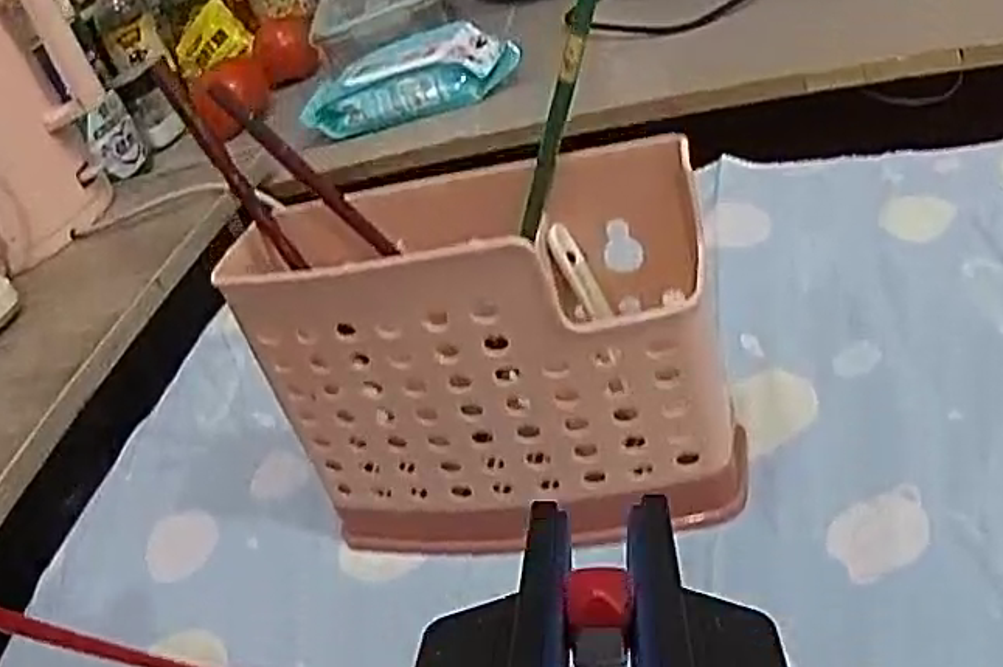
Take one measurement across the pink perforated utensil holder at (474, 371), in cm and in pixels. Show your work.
True size: about 15.6 cm
Edge pixels: (443, 176), (514, 547)
Apparent size = sqrt((514 - 443)^2 + (547 - 176)^2) = 378 px
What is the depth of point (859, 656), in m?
0.312
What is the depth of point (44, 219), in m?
0.737
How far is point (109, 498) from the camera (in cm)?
49.7
